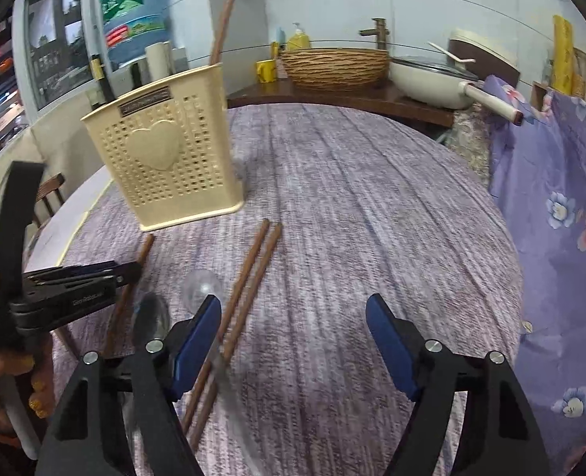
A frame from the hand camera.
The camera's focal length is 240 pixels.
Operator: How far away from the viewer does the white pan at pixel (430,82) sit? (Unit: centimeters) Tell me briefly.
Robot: That's 45.6 centimeters.
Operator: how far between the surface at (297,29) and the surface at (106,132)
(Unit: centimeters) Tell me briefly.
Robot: It's about 105.4 centimeters.
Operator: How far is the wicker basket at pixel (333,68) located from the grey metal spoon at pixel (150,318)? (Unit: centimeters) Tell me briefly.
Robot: Best guess: 73.1 centimeters.
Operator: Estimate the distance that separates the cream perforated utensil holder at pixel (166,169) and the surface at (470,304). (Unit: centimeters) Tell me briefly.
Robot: It comes to 29.9 centimeters.
